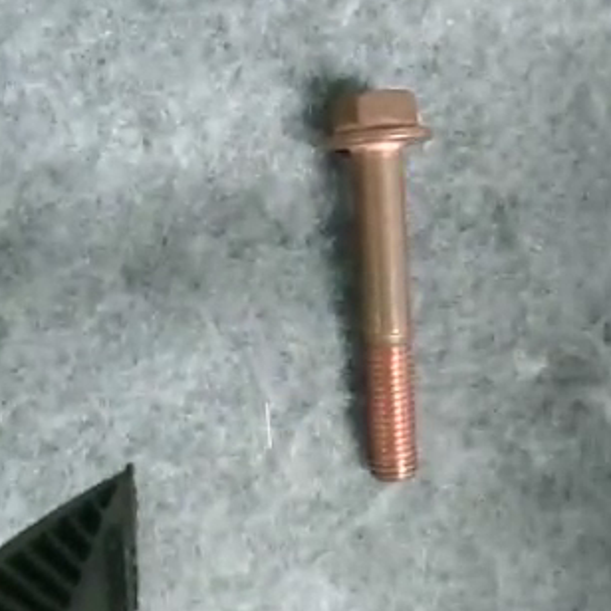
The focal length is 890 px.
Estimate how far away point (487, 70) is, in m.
0.181
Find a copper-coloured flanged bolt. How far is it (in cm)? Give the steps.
Pixel: (377, 123)
Edges: (368, 434), (381, 89)
Span in pixels = √((381 − 368)² + (434 − 89)²) = 345 px
Physical span ≈ 6.7 cm
Distance = focal length × physical span ÷ span in pixels = 890 × 6.7 ÷ 345 = 17.3 cm
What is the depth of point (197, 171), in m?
0.173
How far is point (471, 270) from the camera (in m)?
0.183
